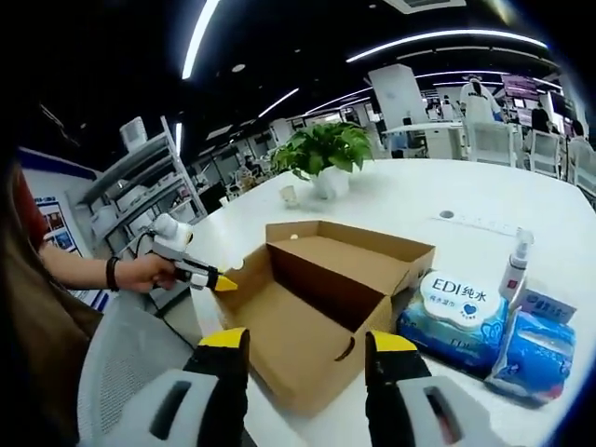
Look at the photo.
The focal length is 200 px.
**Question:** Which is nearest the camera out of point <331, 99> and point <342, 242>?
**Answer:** point <342, 242>

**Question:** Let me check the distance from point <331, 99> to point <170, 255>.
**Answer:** 653.3 centimetres

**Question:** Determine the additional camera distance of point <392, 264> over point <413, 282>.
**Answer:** 9.2 centimetres

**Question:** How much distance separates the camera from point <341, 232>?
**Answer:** 44.7 centimetres

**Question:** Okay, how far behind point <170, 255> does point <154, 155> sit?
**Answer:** 151.3 centimetres

